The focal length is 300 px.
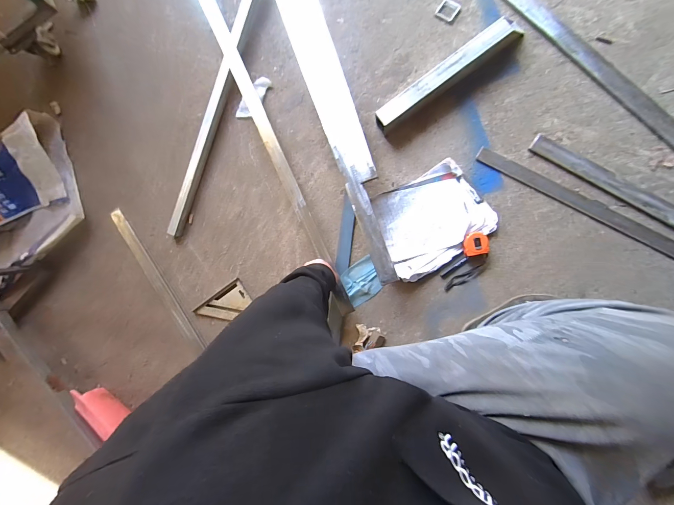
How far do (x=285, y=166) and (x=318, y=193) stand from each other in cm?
12.4

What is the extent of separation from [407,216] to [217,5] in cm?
86.2

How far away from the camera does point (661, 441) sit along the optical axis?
0.970 ft

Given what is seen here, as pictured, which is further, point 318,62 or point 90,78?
point 90,78

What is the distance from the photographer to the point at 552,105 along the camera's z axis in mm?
786

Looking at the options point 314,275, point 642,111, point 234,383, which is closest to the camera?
point 234,383

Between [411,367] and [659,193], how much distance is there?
2.710ft

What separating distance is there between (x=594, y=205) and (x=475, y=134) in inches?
13.91

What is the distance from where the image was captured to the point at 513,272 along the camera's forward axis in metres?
0.792

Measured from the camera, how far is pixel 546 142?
2.545ft

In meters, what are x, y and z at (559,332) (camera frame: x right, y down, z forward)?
(0.273, 0.098, 0.365)

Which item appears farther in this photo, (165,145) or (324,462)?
(165,145)

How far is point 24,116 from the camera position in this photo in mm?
921

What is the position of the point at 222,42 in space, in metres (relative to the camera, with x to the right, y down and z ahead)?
(-0.341, -0.625, 0.885)

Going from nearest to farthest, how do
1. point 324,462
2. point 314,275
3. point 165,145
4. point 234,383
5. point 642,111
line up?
point 324,462
point 234,383
point 314,275
point 642,111
point 165,145

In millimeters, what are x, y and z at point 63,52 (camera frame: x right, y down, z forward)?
(-918, -673, 999)

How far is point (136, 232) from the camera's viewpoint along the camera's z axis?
3.141 feet

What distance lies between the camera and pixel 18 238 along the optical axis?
3.286 feet

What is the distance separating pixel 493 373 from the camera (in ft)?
1.216

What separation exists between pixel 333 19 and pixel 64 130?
0.954m

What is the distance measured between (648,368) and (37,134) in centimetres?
152.7

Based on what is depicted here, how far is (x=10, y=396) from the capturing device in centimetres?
102.4

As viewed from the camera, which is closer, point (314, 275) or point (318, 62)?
point (314, 275)
